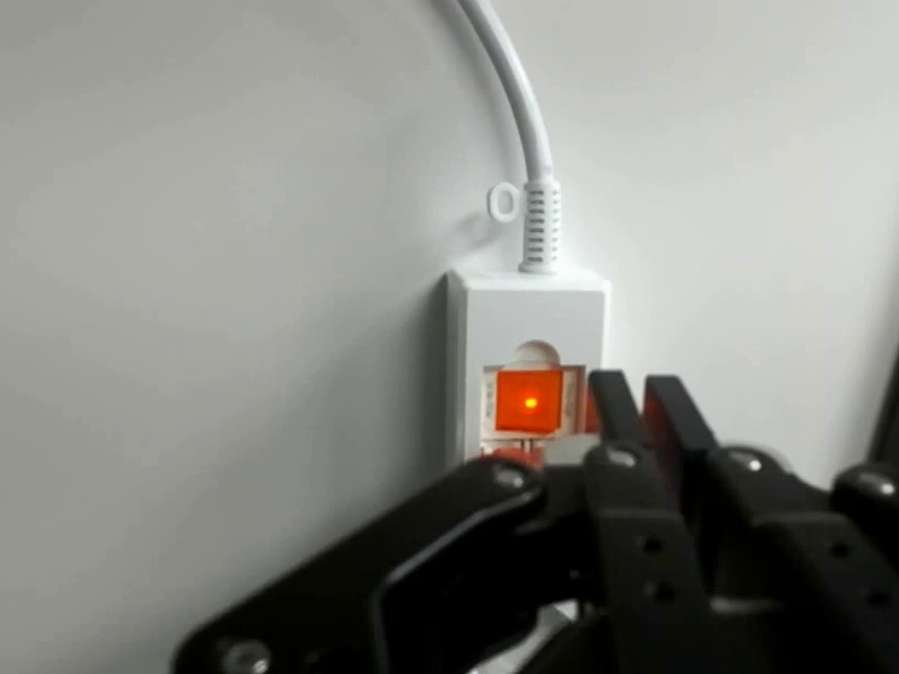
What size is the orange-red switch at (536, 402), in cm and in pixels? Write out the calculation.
Real size: about 2.0 cm
Edge pixels: (495, 402), (561, 402)
Size in pixels = 561 - 495 = 66 px
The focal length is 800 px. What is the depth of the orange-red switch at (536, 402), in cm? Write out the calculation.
Depth = focal length * real size / size in pixels = 800 * 2.0 / 66 = 24.2 cm
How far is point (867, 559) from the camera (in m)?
0.096
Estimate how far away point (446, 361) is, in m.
0.276
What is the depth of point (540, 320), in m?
0.242
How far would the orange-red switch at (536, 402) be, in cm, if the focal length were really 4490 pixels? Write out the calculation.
Depth = focal length * real size / size in pixels = 4490 * 2.0 / 66 = 136.1 cm
